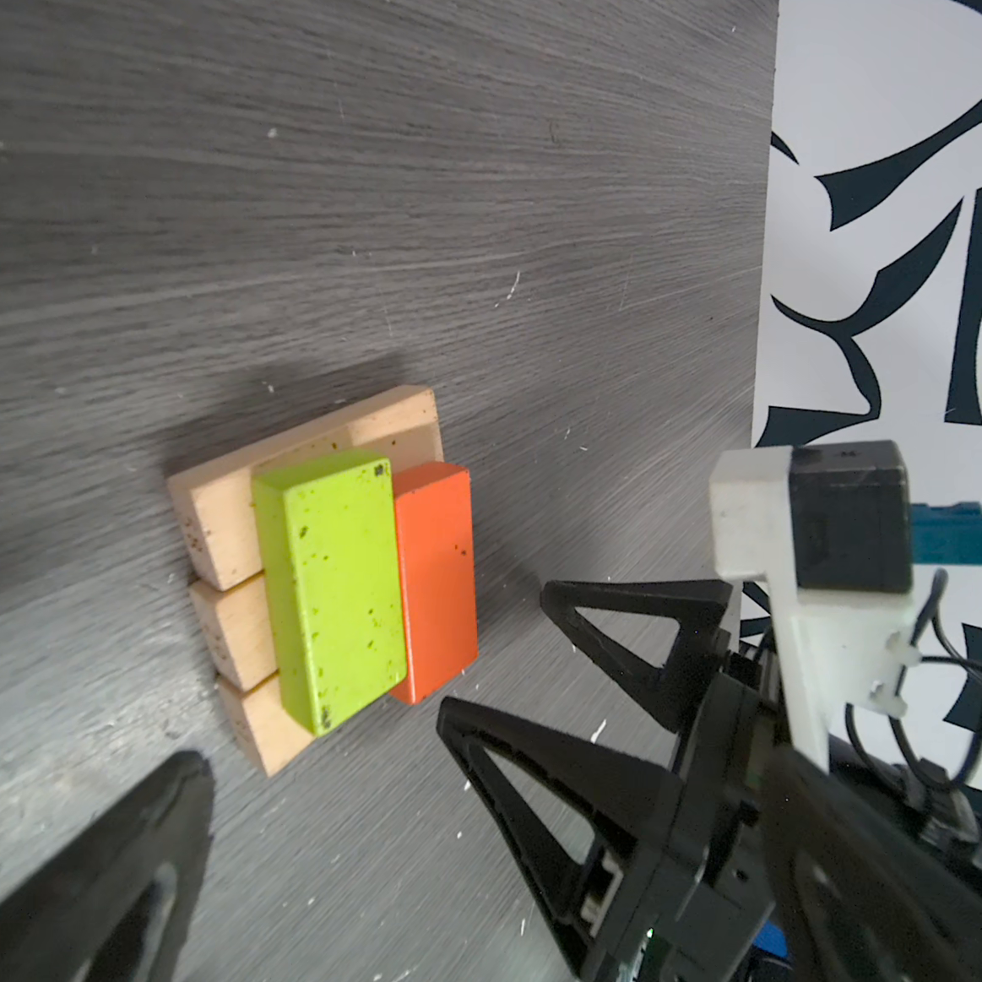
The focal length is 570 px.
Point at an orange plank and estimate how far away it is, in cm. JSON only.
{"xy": [436, 582], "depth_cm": 16.0}
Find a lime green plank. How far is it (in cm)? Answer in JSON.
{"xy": [337, 592], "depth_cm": 13.4}
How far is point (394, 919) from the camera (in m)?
0.213
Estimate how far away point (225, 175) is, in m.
0.132
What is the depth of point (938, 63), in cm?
40.8
